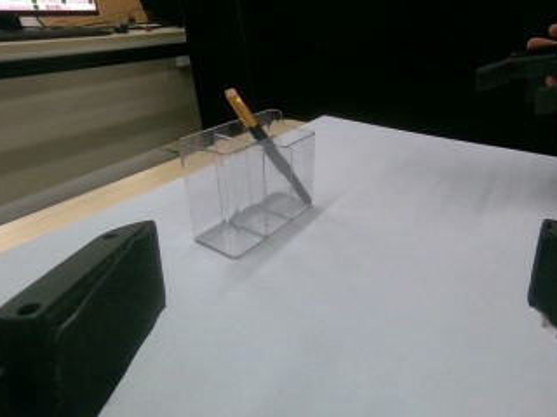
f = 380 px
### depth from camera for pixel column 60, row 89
56.2 in, roughly.

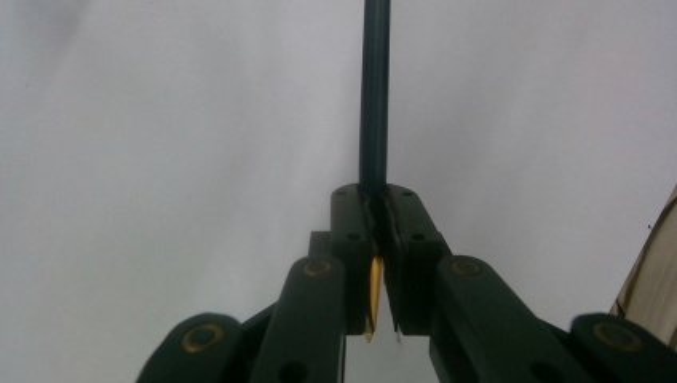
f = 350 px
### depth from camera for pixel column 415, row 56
6.4 in, roughly.

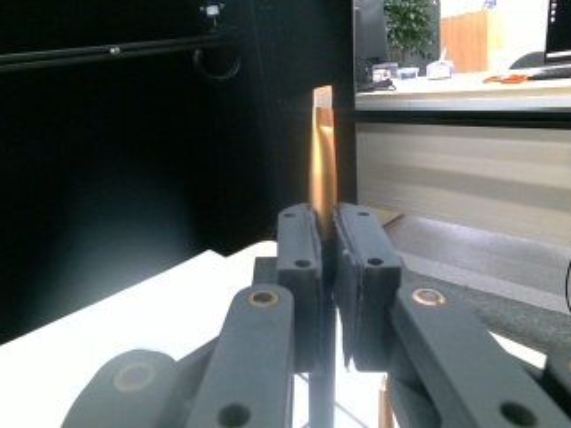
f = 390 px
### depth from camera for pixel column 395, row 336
3.1 in, roughly.

